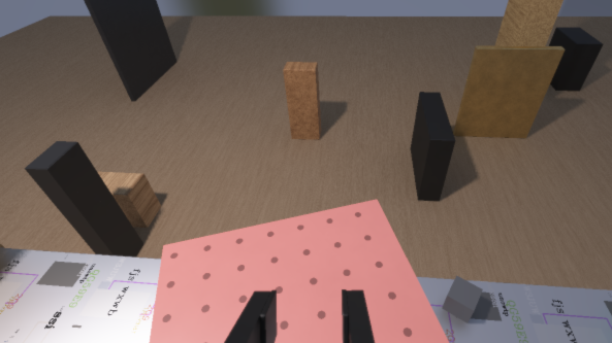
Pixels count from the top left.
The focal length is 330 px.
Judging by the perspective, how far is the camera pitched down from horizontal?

42 degrees

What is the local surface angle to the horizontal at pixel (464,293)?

0 degrees

